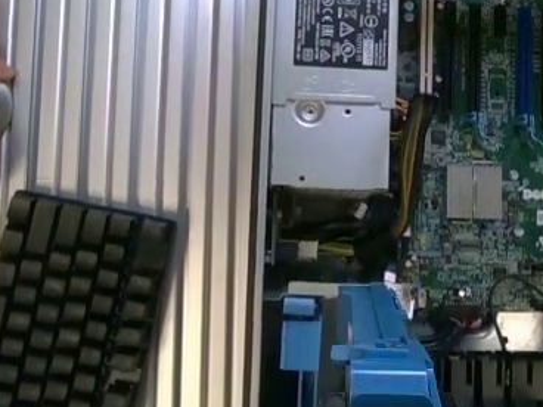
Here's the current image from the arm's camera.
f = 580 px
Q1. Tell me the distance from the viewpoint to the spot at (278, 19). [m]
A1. 0.308 meters

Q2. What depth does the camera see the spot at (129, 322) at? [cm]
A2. 44.5 centimeters

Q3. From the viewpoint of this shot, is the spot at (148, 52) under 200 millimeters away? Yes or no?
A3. no

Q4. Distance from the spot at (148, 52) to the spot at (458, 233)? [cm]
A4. 28.8 centimeters

